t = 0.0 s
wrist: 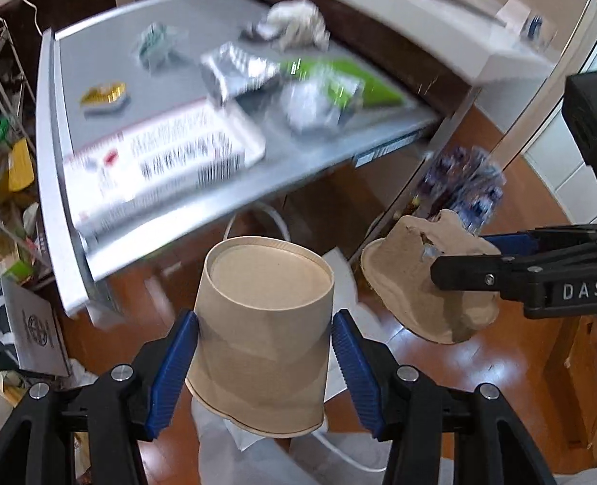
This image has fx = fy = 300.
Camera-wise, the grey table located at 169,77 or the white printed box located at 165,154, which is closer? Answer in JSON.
{"answer": "white printed box"}

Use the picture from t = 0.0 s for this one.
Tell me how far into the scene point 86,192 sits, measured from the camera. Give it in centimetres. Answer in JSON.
{"answer_cm": 15.4}

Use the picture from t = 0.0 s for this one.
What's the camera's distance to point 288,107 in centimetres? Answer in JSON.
{"answer_cm": 22.2}

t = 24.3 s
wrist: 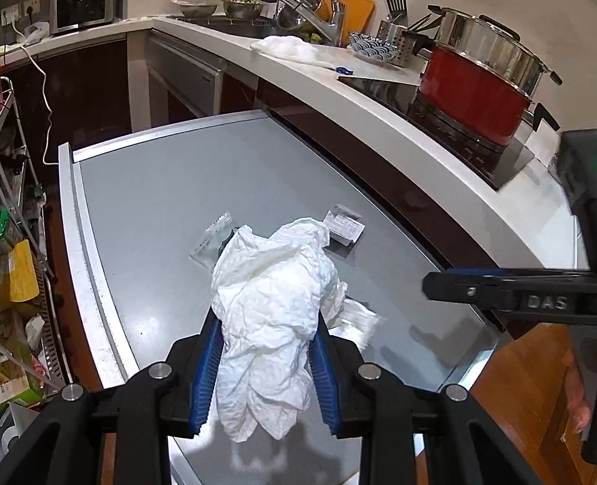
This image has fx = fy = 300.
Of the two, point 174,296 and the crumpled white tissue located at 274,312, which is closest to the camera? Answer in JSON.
{"answer": "crumpled white tissue located at 274,312"}

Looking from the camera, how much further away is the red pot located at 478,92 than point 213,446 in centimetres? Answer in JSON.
{"answer_cm": 16.6}

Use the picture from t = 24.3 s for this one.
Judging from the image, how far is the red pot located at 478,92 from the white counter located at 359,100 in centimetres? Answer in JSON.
{"answer_cm": 19.1}

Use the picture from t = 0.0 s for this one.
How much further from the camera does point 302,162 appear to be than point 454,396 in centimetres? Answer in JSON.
{"answer_cm": 14.5}

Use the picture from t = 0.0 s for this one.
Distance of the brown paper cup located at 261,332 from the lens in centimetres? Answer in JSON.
{"answer_cm": 9.1}

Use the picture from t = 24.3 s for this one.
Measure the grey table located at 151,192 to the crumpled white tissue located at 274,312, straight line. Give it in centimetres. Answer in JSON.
{"answer_cm": 29.7}

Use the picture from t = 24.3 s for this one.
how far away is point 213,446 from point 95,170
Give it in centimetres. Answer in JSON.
{"answer_cm": 37.2}

